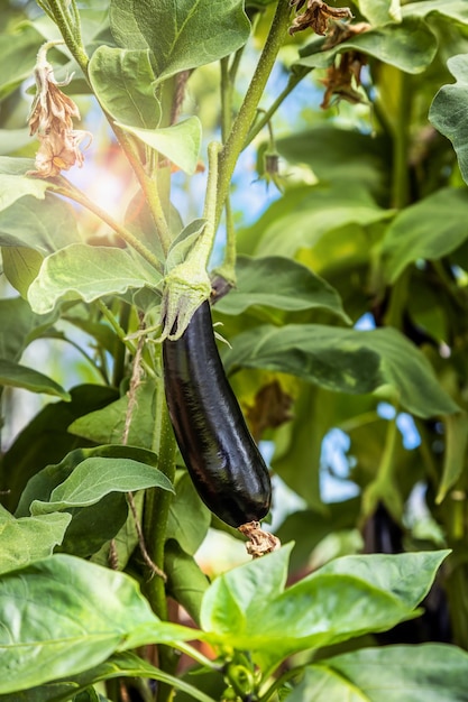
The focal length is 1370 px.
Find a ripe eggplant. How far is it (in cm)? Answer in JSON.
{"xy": [212, 426], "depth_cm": 92.6}
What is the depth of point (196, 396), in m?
0.93
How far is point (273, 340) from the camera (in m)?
1.39
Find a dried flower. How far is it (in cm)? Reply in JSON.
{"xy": [54, 121], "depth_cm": 97.7}
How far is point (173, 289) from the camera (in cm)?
91.8
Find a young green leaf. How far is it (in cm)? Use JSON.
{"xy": [101, 482], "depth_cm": 93.5}
